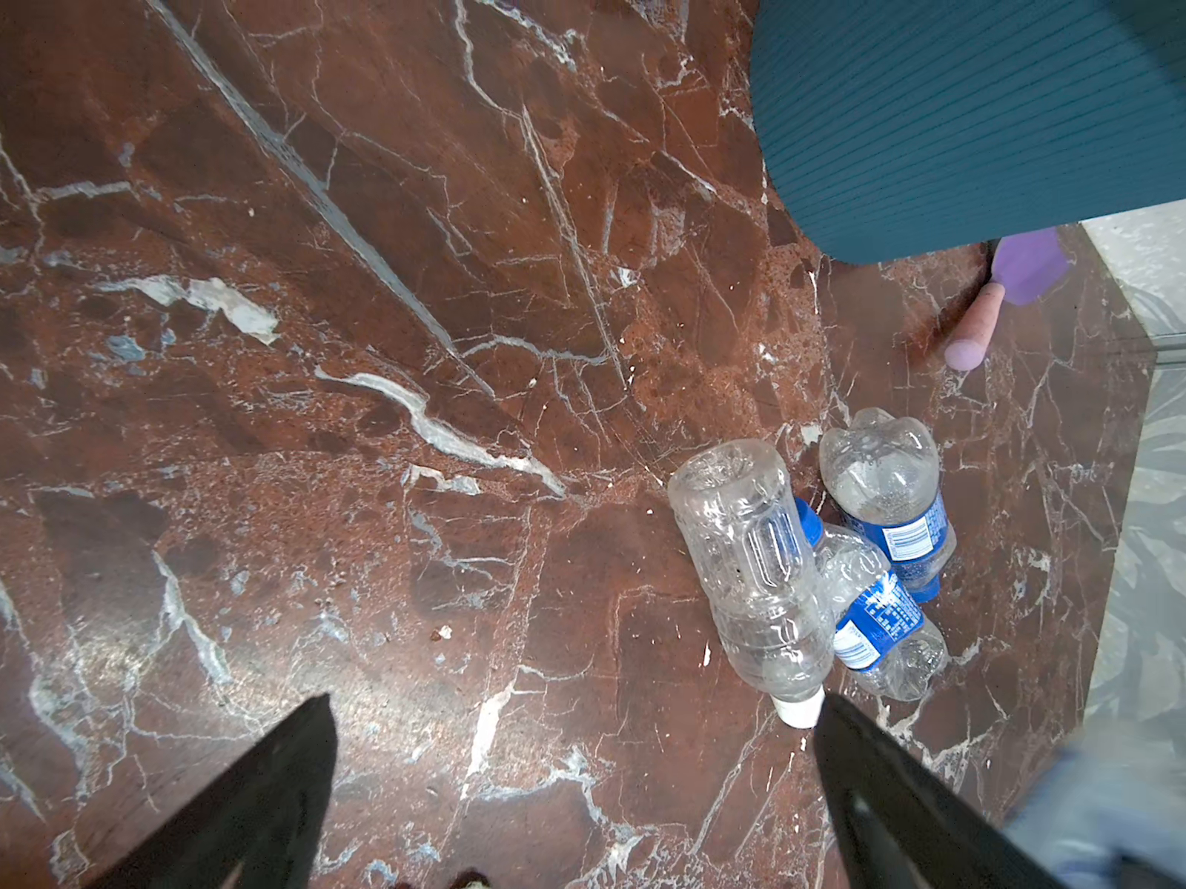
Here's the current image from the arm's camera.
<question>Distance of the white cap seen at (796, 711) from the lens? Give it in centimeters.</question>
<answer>29.1 cm</answer>
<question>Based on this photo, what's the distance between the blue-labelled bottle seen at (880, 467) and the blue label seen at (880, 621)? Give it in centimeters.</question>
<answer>9.8 cm</answer>
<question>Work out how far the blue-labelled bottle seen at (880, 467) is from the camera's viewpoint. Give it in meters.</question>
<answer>0.290 m</answer>
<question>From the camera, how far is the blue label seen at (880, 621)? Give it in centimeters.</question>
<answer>31.6 cm</answer>
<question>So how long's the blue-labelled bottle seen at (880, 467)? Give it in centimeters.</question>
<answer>11.0 cm</answer>
